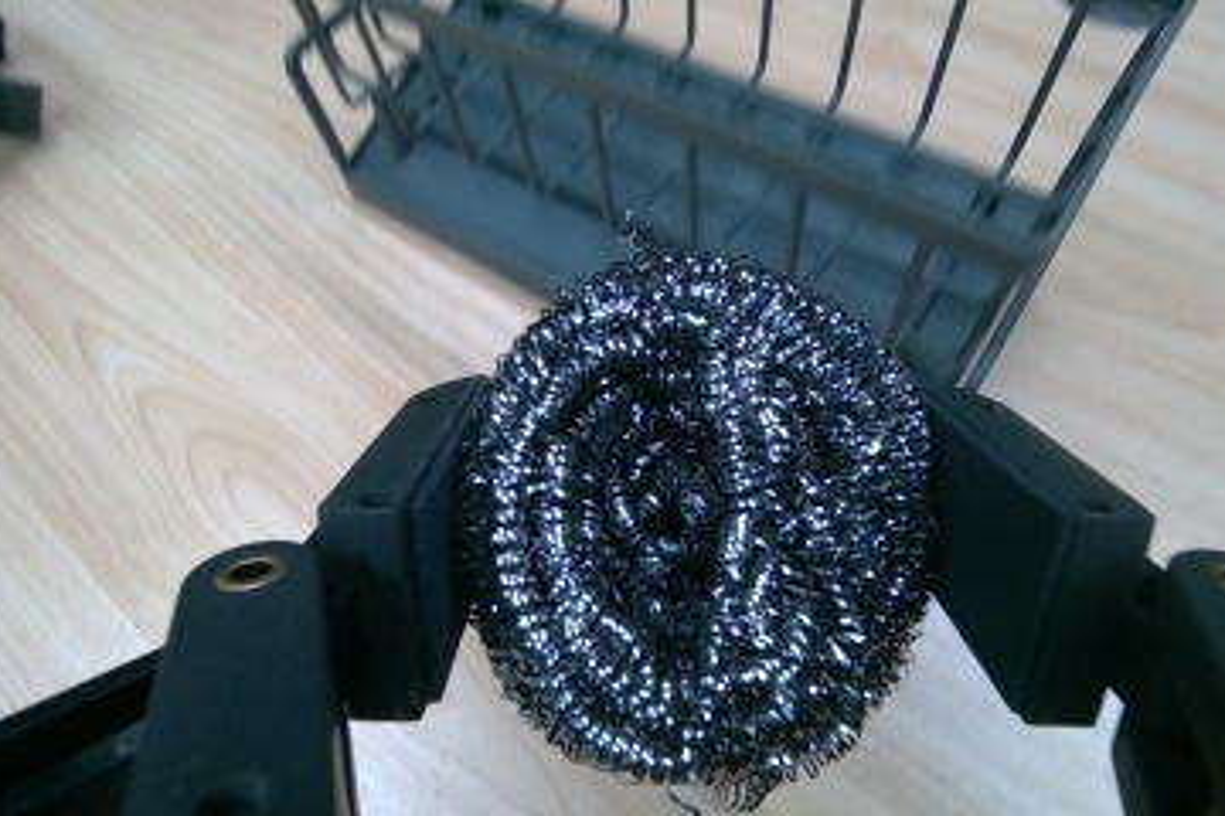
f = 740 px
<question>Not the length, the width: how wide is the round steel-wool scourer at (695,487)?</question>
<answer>2.2 inches</answer>
